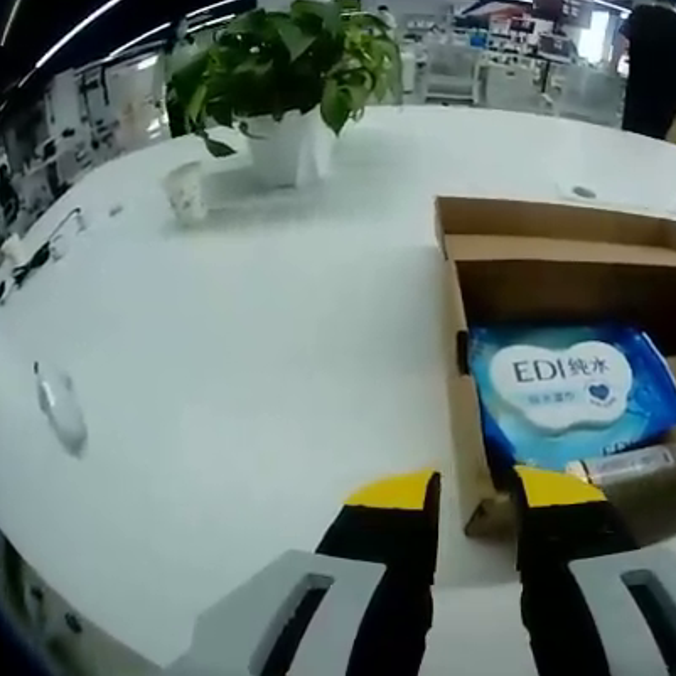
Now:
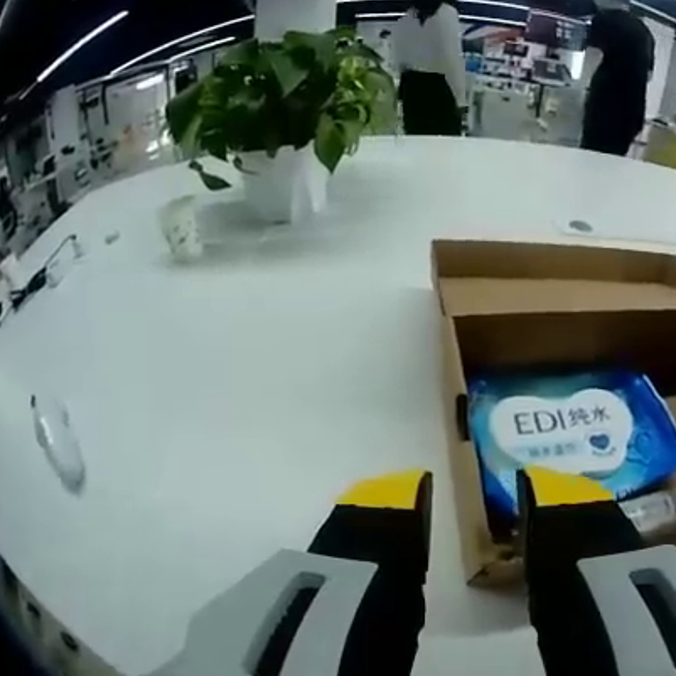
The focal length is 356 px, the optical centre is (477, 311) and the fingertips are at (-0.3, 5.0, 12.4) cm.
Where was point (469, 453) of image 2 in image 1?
[469, 389]
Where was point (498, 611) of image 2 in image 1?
[493, 561]
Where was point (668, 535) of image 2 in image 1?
[667, 492]
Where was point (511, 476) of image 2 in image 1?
[509, 423]
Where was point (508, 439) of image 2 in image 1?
[508, 386]
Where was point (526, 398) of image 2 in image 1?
[527, 348]
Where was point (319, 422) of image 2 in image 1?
[323, 378]
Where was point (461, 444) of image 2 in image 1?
[461, 379]
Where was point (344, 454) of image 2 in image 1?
[348, 412]
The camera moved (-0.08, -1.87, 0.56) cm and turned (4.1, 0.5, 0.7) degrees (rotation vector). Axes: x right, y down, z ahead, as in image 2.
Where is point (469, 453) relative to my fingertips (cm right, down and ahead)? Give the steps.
Match in image 1: (469, 389)
Lens distortion: too large to triangulate
Depth by eye ≈ 15.8 cm
Right of the camera ≈ -0.3 cm
Down from the camera ≈ 6.7 cm
Offset = (right, down, depth) - fingertips = (-0.3, 6.7, 15.8) - (-0.3, 5.0, 12.4) = (0.0, 1.7, 3.4) cm
Would closing now pinch that exact spot? no
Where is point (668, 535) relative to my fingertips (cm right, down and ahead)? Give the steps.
Match in image 1: (667, 492)
Lens distortion: too large to triangulate
Depth by eye ≈ 14.1 cm
Right of the camera ≈ 10.2 cm
Down from the camera ≈ 11.9 cm
Offset = (right, down, depth) - fingertips = (10.2, 11.9, 14.1) - (-0.3, 5.0, 12.4) = (10.5, 6.9, 1.7) cm
Would closing now pinch that exact spot? no
